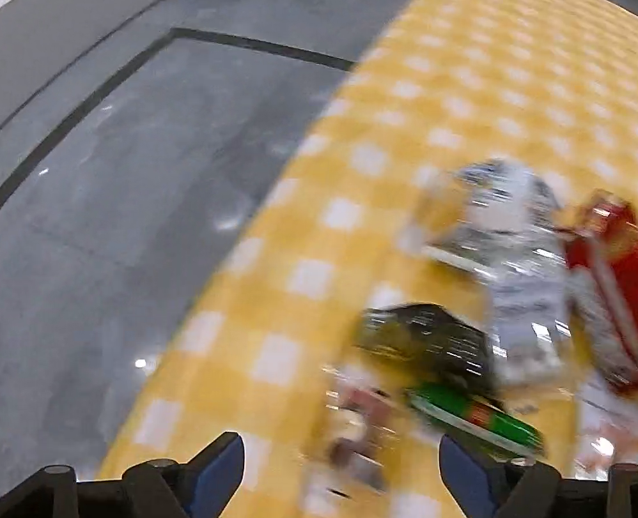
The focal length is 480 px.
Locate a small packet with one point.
(355,438)
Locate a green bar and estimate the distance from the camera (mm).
(474,416), 249 millimetres
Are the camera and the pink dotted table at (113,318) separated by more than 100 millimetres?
This photo doesn't show any pink dotted table.
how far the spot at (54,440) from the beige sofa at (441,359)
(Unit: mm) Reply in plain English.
I'd need a view that shows the beige sofa, and this one doesn't.
